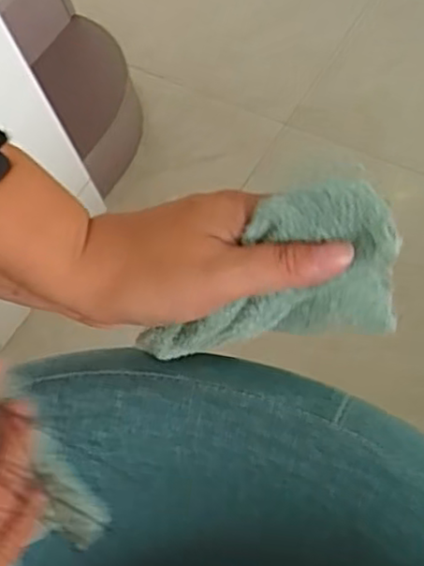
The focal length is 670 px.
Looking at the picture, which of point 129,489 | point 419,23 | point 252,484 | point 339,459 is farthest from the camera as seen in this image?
point 419,23

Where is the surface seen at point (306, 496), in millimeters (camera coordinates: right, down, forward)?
(44, 98, 305)

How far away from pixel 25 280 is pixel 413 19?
1.427 meters

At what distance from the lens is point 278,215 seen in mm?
281

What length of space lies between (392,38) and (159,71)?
596mm

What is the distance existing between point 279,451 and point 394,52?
133.9cm

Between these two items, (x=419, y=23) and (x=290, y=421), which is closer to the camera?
(x=290, y=421)

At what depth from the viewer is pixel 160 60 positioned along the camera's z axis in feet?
5.842

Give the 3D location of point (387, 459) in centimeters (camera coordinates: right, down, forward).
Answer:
(7.5, 7.6, 28.5)

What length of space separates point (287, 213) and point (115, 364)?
0.119 m

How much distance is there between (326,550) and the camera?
330 millimetres

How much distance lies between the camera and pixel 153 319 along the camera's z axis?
0.279 metres

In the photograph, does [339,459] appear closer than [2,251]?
No

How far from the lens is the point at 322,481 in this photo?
297 millimetres

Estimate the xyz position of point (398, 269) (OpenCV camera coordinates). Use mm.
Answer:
(313, -22, 1126)

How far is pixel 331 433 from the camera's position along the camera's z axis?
0.294 metres

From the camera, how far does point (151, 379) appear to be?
1.066 feet

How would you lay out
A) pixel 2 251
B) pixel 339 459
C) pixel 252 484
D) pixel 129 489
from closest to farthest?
pixel 2 251, pixel 339 459, pixel 252 484, pixel 129 489

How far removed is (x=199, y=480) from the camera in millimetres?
335

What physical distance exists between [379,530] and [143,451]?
4.64 inches

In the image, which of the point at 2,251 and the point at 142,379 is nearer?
the point at 2,251

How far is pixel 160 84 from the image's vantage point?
171.3 centimetres

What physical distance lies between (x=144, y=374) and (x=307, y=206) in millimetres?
115
